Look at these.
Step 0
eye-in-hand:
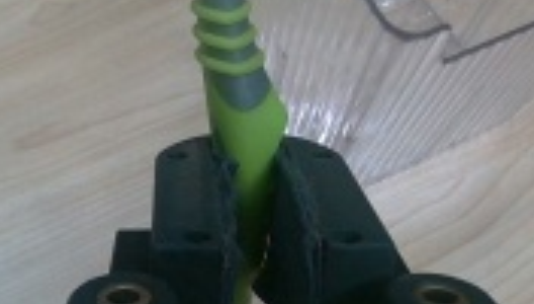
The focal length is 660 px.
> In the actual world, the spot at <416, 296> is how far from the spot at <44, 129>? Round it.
From the spot at <416, 296> to the spot at <44, 129> it is 21 cm.
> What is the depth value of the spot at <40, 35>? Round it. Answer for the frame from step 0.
In camera coordinates, the spot at <40, 35> has a depth of 28 cm.
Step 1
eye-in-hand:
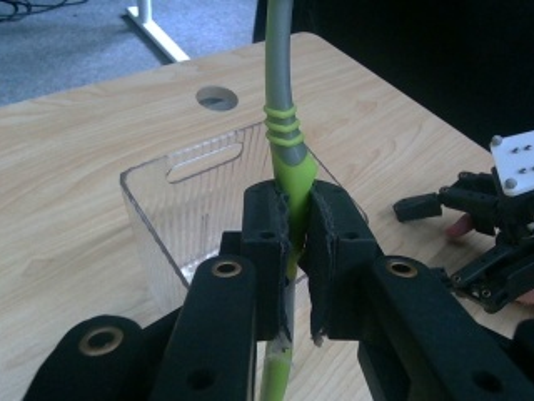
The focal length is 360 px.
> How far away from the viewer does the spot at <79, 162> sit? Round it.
By my estimate, the spot at <79, 162> is 33 cm from the camera.
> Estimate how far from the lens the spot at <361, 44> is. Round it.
The spot at <361, 44> has a depth from the camera of 132 cm.
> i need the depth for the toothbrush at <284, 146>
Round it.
Measured from the camera, the toothbrush at <284, 146> is 10 cm away.
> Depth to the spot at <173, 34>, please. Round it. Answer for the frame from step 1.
The spot at <173, 34> is at a depth of 165 cm.
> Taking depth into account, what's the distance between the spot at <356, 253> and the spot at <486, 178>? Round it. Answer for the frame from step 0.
distance from the spot at <356, 253> to the spot at <486, 178> is roughly 21 cm
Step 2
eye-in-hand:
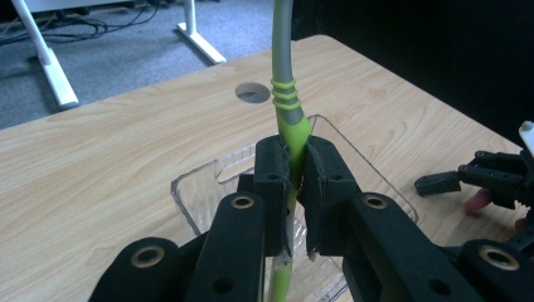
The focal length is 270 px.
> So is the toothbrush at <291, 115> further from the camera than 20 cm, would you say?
no
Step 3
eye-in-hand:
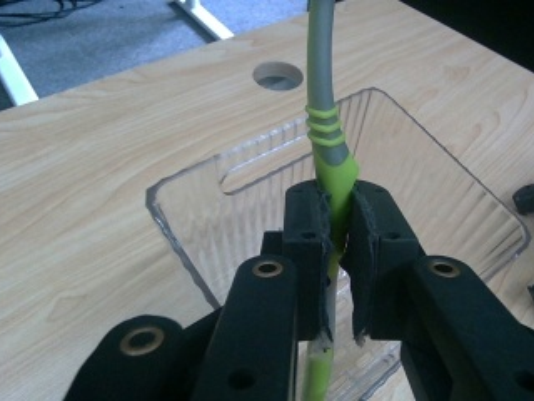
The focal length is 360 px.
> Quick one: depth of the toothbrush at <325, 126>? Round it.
The distance between the lens and the toothbrush at <325, 126> is 9 cm.
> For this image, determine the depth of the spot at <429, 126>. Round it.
The spot at <429, 126> lies at roughly 32 cm from the camera.
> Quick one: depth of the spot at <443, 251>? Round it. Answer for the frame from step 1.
The depth at the spot at <443, 251> is 35 cm.
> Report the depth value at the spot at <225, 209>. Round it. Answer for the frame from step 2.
The spot at <225, 209> has a depth from the camera of 7 cm.
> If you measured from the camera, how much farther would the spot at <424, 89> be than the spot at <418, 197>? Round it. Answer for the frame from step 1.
The offset in depth of the spot at <424, 89> relative to the spot at <418, 197> is 85 cm.
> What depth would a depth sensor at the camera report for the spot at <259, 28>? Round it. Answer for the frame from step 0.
Looking through the camera, the spot at <259, 28> is about 23 cm away.
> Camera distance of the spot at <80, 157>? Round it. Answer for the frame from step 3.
The spot at <80, 157> lies at roughly 29 cm from the camera.
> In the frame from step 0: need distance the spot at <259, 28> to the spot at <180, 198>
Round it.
The straight-line distance between the spot at <259, 28> and the spot at <180, 198> is 15 cm.
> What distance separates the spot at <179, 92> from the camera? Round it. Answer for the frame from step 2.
The distance between the camera and the spot at <179, 92> comes out to 37 cm.
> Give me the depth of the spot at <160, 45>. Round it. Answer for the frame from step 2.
By my estimate, the spot at <160, 45> is 154 cm from the camera.
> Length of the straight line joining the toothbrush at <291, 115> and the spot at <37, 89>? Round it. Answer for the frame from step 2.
The toothbrush at <291, 115> and the spot at <37, 89> are 153 cm apart.
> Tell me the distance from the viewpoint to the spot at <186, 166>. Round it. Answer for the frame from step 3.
The spot at <186, 166> lies at roughly 28 cm from the camera.
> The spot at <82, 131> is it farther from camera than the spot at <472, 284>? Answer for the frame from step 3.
yes
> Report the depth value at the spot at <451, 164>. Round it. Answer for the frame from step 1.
The photo places the spot at <451, 164> at a depth of 44 cm.
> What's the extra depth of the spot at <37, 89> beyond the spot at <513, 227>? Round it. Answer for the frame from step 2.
Along the depth axis, the spot at <37, 89> lies beyond the spot at <513, 227> by 91 cm.
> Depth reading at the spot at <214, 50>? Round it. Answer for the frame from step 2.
The camera is separated from the spot at <214, 50> by 151 cm.
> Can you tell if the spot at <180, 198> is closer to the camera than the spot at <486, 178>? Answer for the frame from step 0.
yes
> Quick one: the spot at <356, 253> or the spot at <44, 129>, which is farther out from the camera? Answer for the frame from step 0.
Seen from the camera, of the spot at <44, 129> and the spot at <356, 253> the further one is the spot at <44, 129>.
